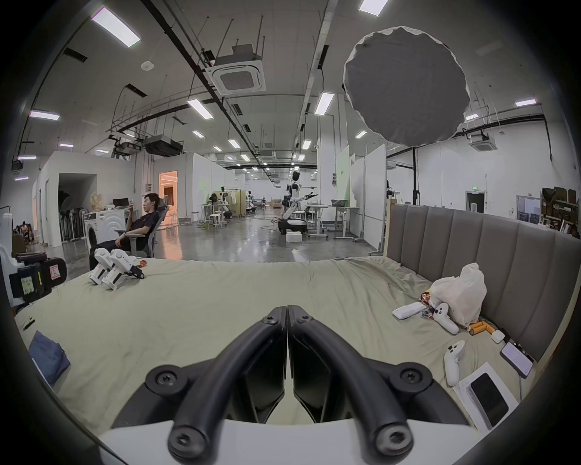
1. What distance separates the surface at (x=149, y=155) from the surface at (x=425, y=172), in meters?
11.51 meters
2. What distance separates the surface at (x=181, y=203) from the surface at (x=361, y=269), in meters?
6.97 meters
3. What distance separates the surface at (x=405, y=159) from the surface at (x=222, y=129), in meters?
8.20 meters
